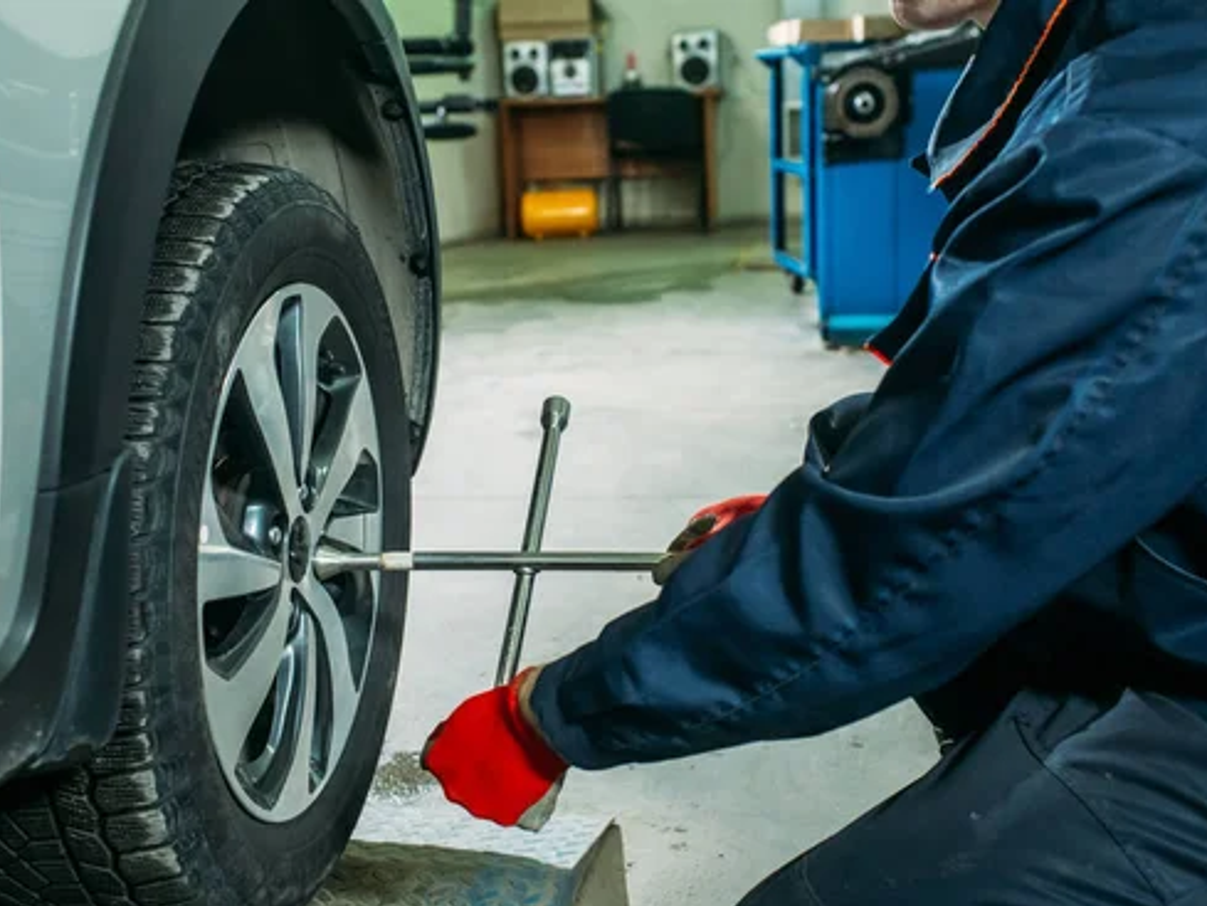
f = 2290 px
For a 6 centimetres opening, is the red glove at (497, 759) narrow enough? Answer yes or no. No.
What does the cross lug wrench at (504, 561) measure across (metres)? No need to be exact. Approx. 0.32 metres.
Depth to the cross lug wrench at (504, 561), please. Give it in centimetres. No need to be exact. Approx. 212 centimetres.
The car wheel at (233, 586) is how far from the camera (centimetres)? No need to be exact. Approx. 193 centimetres.
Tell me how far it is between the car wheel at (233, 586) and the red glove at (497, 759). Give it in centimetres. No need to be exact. Approx. 27 centimetres.
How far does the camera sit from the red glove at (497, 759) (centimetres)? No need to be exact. Approx. 191 centimetres.
